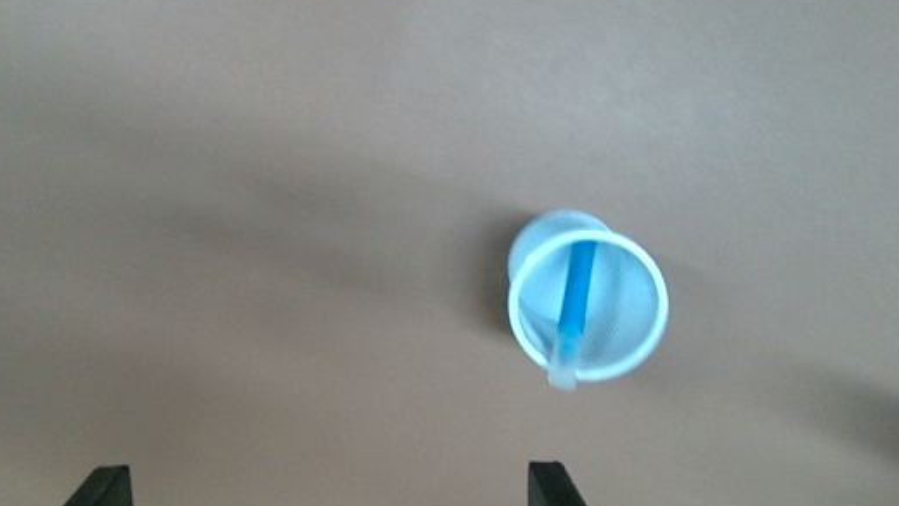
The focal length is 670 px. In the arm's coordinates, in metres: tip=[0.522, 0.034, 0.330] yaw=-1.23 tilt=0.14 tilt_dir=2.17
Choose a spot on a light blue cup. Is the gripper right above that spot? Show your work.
Light blue cup: at (626, 304)
Going straight down, the gripper lands at: (419, 242)
Gap right in the image: about 0.139 m
Gap up in the image: about -0.032 m
Image right, in the arm's axes = (cos(yaw), sin(yaw)) = (cos(-1.23), sin(-1.23)) = (0.334, -0.942)
Image up, in the arm's axes = (-sin(yaw), cos(yaw)) = (0.942, 0.334)
Move = gap right * image right + gap up * image up = 0.139 * (0.334, -0.942) + (-0.032) * (0.942, 0.334) = (0.016, -0.142) m
Target = tip + move = (0.522, 0.034) + (0.016, -0.142) = (0.538, -0.108) m
Length of the move = sqrt(0.016^2 + (-0.142)^2) = 0.143 m
Lined up (within 0.02 m)? 0.143 >= 0.02, so no
